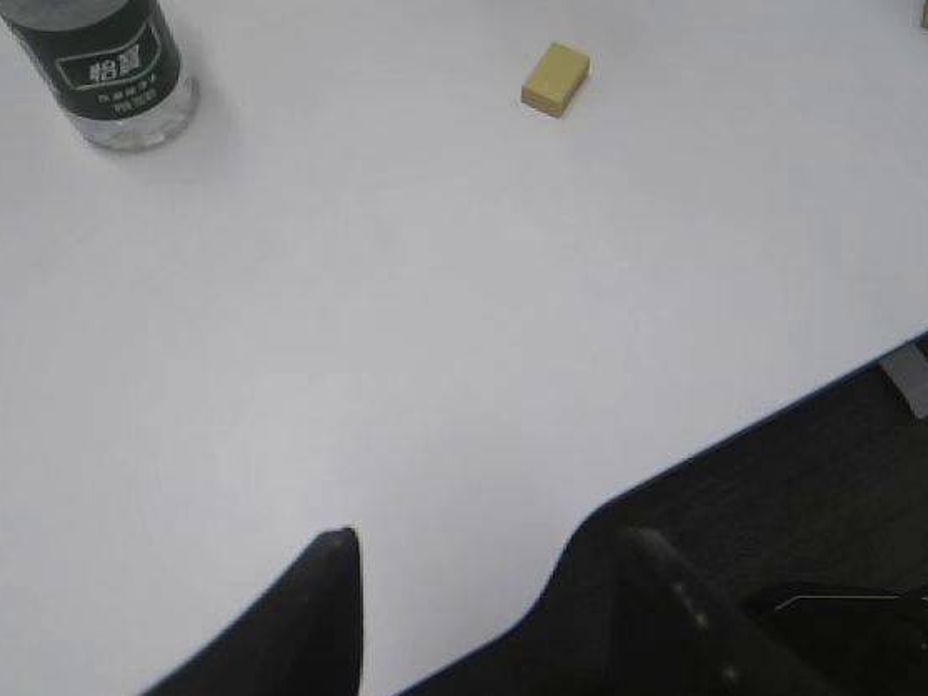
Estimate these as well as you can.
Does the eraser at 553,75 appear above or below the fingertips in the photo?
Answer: above
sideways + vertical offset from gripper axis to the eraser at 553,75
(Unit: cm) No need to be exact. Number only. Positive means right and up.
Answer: 4, 7
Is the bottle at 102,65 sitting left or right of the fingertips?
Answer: left
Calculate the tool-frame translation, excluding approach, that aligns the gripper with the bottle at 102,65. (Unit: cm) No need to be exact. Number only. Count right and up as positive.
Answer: -15, 7
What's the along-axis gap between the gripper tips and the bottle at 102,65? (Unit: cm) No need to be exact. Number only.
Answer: 25
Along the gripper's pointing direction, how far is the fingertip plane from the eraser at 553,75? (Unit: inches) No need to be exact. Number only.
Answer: 12
